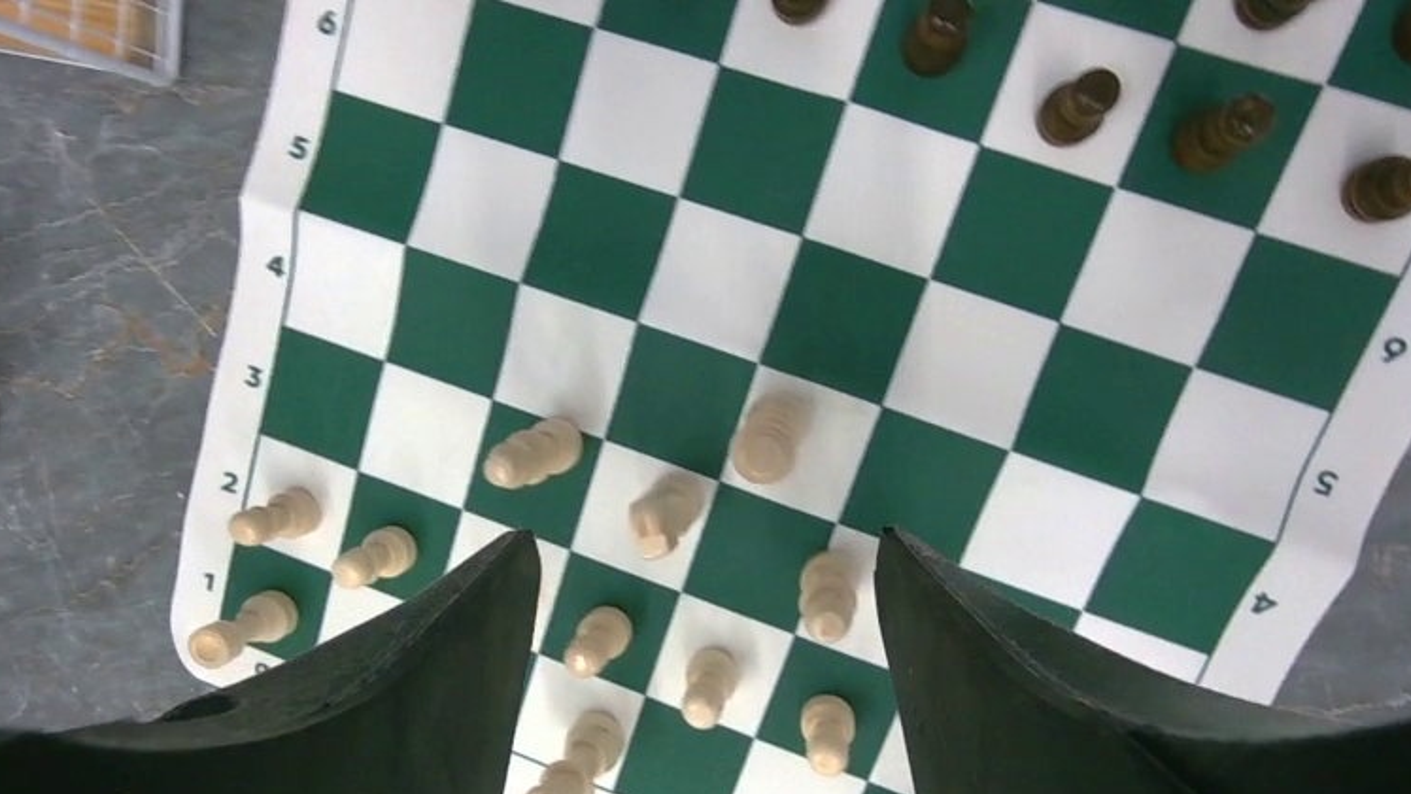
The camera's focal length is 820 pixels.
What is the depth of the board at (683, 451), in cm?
24.2
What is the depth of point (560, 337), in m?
0.242
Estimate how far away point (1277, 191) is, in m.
0.206
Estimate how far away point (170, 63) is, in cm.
24.4
